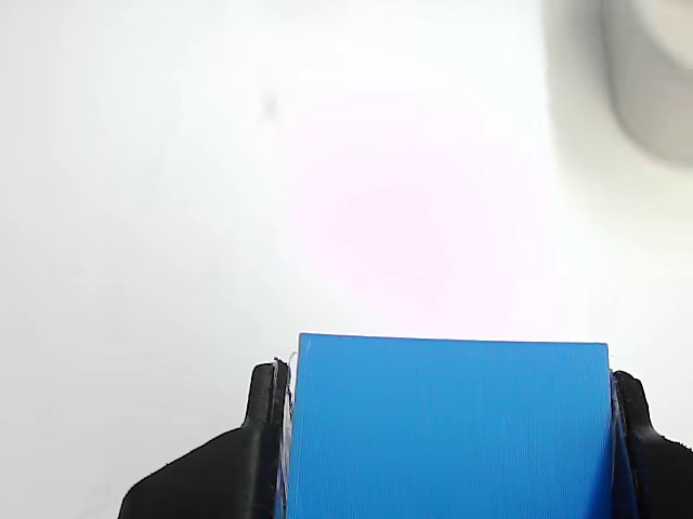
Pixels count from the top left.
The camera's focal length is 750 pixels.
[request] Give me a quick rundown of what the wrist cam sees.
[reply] A black gripper at the bottom of the frame is holding a blue block-like object between its two fingers. Behind it is a plain, brightly lit white surface. Part of a blurry pale rounded object shows in the top right corner.
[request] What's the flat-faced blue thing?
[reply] It's a blue block or box-like object with a smooth, straight-edged face.
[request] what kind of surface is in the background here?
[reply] A plain white surface
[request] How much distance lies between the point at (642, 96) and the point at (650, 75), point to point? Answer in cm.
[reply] Roughly 2.3 cm.
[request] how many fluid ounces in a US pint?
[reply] 16 US fluid ounces
